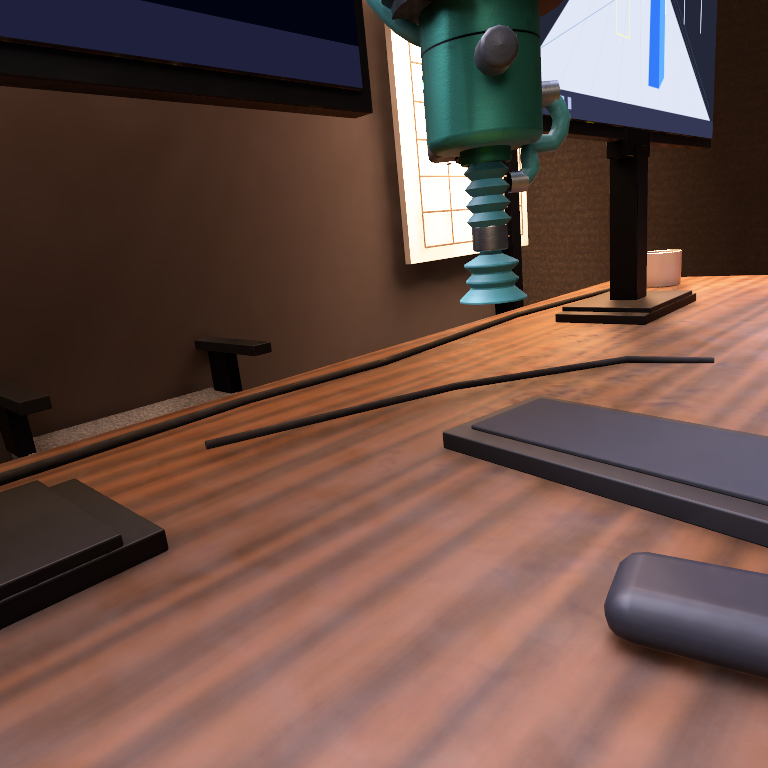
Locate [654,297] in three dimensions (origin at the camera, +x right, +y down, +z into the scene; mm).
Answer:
(560, -179, 1214)

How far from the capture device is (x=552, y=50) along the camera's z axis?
0.88 meters

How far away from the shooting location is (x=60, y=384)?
5.122 ft

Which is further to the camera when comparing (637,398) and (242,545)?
(637,398)

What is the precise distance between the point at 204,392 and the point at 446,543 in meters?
1.55

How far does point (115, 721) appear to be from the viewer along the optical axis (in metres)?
0.28

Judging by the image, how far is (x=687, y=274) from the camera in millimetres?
2970

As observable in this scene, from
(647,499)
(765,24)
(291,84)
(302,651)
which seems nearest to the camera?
(302,651)

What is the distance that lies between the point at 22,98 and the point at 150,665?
62.92 inches

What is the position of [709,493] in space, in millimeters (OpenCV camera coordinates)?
(221, 74, 399)

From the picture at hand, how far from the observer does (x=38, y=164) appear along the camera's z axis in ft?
4.83

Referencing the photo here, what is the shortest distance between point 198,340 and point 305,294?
467mm

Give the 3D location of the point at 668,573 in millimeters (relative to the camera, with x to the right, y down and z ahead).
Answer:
(144, 96, 297)

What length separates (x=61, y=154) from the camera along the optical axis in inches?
59.40

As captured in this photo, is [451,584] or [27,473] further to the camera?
[27,473]

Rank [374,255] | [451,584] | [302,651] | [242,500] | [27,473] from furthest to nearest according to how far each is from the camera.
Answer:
[374,255]
[27,473]
[242,500]
[451,584]
[302,651]

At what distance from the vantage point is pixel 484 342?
3.531ft

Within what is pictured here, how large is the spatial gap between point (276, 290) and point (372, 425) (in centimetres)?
145.7

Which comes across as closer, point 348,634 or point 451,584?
point 348,634

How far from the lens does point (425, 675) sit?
287mm

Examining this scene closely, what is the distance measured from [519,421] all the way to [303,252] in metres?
1.67

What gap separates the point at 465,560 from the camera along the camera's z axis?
0.38 m

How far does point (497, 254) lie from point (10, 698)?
1.061ft
